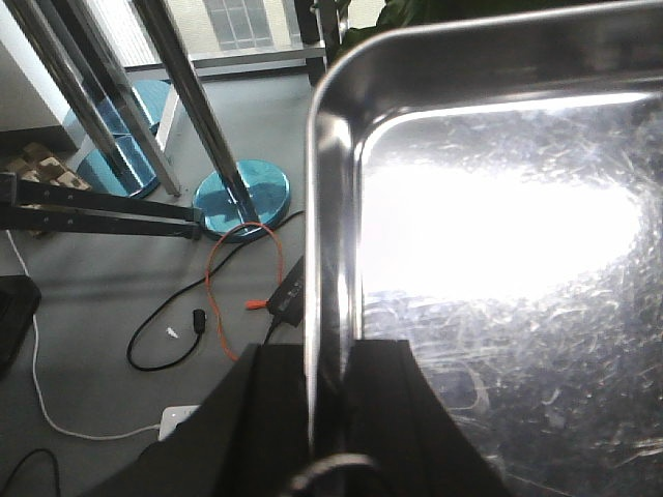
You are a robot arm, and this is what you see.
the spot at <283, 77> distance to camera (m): 1.9
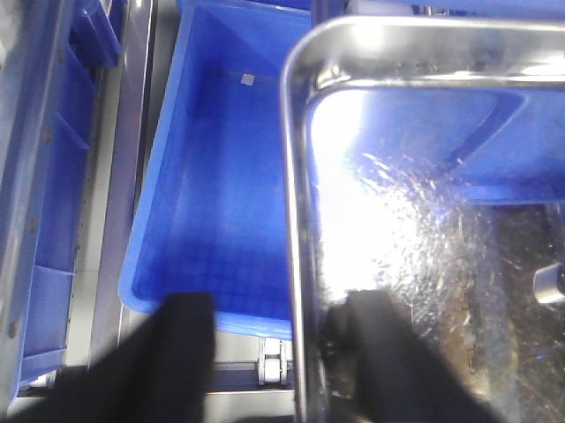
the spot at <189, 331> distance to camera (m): 0.1
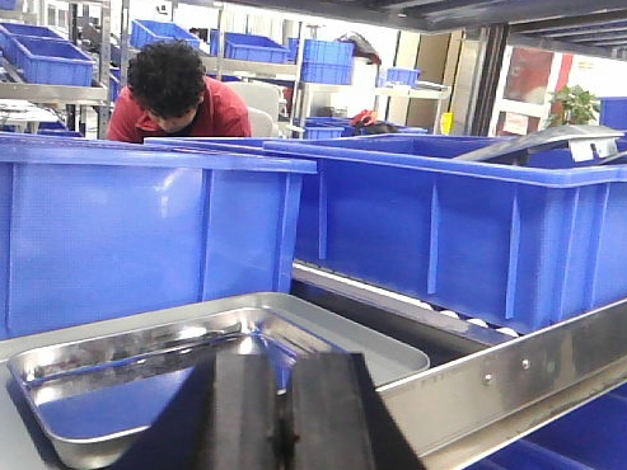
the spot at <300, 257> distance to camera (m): 0.9
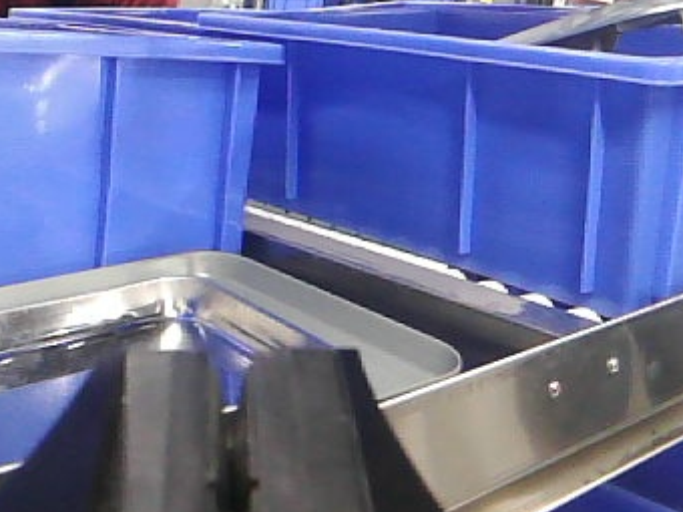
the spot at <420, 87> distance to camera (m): 0.7
